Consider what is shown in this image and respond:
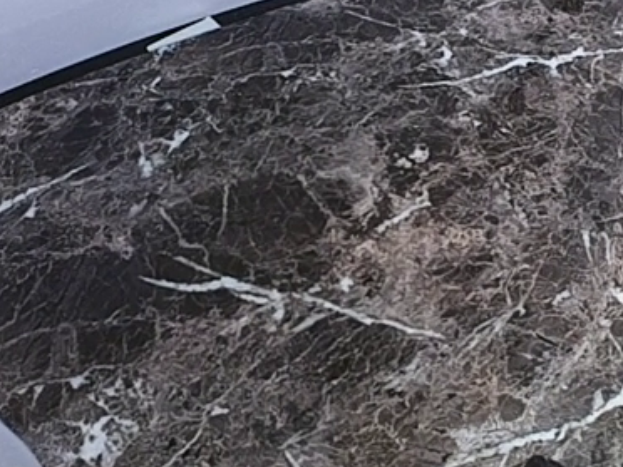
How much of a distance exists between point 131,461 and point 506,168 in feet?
0.975

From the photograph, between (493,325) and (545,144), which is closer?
(493,325)

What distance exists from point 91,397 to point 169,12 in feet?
0.976

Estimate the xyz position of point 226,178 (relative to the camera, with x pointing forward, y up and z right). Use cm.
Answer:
(35.0, 3.4, -5.2)

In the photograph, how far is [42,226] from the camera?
0.318m

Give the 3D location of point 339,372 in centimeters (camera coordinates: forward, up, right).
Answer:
(29.8, -7.3, 1.5)

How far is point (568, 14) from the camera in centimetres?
48.4

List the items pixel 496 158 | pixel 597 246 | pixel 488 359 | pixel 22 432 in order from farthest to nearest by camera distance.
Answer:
pixel 496 158 > pixel 597 246 > pixel 488 359 > pixel 22 432

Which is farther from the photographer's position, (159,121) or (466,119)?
(466,119)

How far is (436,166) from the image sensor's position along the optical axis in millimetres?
372

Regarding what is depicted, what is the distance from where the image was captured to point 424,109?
15.61 inches

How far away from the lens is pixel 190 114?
0.371 m

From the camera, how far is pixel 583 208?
370 mm

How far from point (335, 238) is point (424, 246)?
0.054 meters

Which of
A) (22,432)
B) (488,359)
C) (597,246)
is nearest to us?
(22,432)

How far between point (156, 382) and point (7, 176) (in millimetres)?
168

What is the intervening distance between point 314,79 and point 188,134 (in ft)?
0.329

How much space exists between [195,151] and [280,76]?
89mm

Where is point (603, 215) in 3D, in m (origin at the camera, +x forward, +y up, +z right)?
(0.370, 0.011, 0.206)

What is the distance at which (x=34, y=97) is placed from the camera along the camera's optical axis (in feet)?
1.198

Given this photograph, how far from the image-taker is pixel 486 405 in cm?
29.7

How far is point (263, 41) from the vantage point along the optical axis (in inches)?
16.24
